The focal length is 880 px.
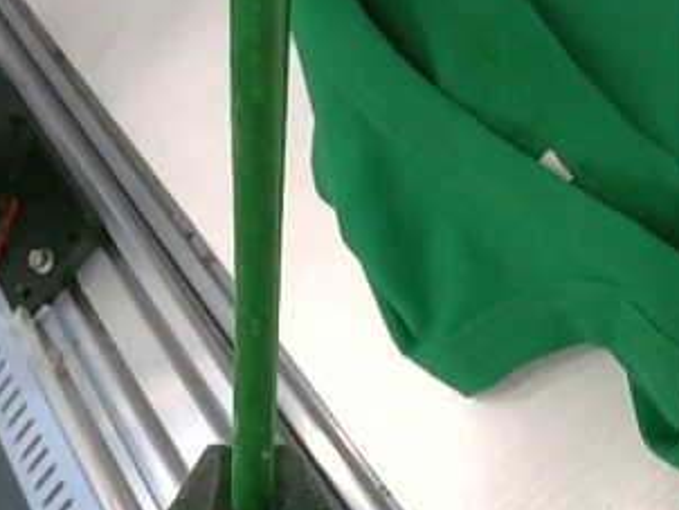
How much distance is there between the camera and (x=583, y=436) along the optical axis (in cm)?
29.2

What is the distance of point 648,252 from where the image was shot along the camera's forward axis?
0.856ft

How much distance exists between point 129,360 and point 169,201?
0.082m

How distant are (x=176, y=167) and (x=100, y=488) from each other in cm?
16.1

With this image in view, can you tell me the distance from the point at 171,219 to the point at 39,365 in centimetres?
10.6

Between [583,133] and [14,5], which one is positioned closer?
[583,133]

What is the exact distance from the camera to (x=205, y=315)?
15.73 inches

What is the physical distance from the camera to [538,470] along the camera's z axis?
11.66 inches

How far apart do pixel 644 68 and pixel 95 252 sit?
0.285 metres

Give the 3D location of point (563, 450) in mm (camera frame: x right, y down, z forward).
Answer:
(74, 66, 294)

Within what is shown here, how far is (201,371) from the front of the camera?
389 mm

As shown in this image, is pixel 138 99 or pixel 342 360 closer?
pixel 342 360

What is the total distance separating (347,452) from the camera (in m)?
0.338

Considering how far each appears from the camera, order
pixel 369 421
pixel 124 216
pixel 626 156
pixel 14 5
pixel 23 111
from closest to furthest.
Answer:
pixel 626 156
pixel 369 421
pixel 124 216
pixel 23 111
pixel 14 5

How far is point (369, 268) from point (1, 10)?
37.8cm

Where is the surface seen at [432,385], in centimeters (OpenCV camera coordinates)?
(3.4, 4.9, 32.7)

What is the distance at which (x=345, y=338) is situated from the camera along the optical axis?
1.165 ft

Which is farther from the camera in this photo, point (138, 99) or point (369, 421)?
point (138, 99)

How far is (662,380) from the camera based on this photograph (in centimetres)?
25.7

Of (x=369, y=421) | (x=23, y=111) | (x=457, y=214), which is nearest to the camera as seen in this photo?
(x=457, y=214)

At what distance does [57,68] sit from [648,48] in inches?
14.16

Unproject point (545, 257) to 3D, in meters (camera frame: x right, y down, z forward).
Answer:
(0.063, 0.001, 0.279)

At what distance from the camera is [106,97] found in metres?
0.486
